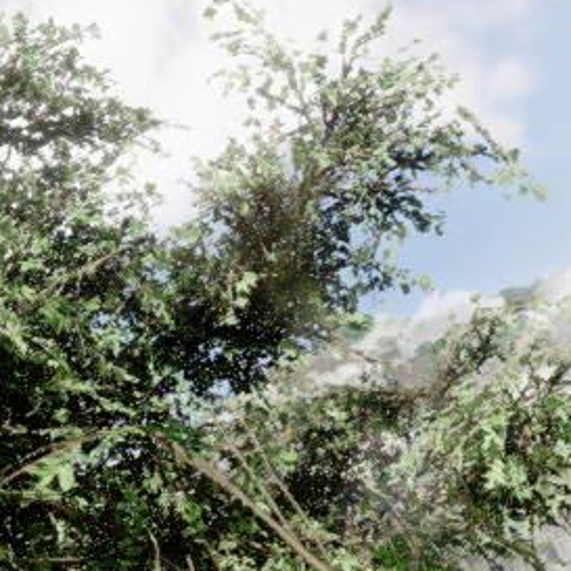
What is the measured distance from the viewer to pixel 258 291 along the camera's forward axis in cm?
461

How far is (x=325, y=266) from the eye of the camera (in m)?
4.66

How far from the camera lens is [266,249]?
14.5 ft

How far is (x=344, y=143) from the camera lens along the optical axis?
4859mm

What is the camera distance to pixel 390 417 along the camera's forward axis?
7389mm
